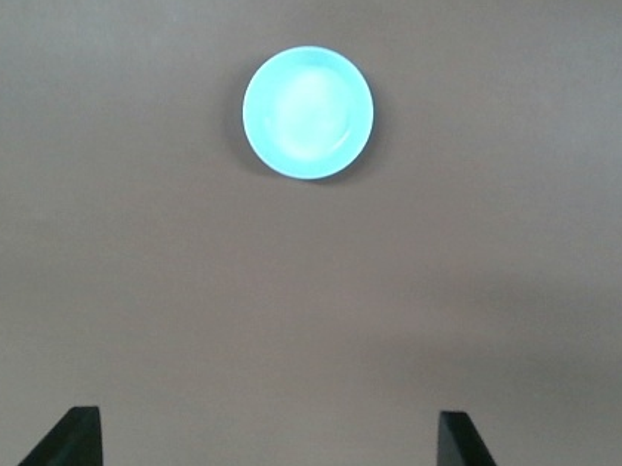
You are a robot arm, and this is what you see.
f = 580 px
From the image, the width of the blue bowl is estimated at 12.4cm.
